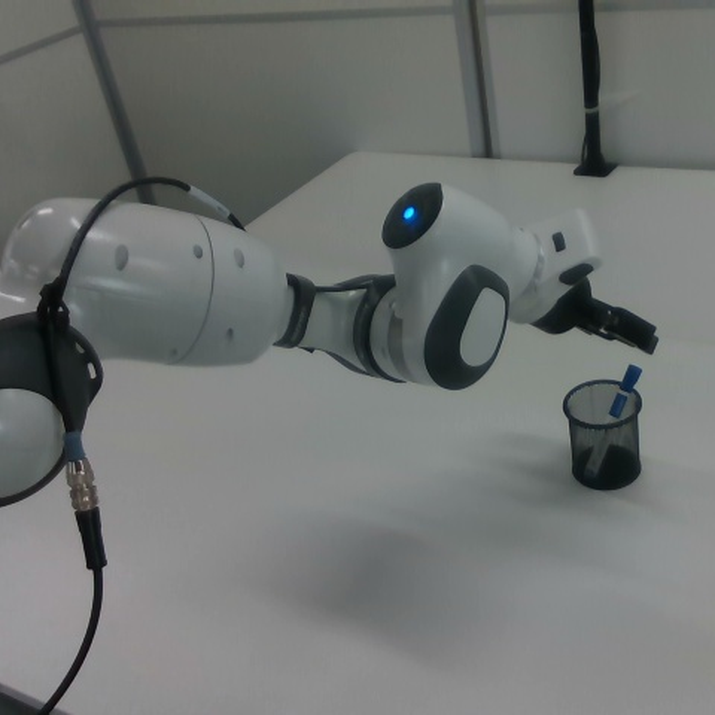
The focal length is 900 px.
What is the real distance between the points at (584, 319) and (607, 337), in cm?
4.5
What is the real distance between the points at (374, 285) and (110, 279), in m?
0.317
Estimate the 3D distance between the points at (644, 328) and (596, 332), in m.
0.050
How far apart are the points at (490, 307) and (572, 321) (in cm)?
15.1
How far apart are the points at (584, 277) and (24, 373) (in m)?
0.564
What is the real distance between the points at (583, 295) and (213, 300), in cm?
41.9
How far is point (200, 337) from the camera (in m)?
0.613
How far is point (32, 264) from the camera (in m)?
0.554
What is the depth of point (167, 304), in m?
0.590
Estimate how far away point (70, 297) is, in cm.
55.7
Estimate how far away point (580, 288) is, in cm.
90.6
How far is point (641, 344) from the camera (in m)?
0.933
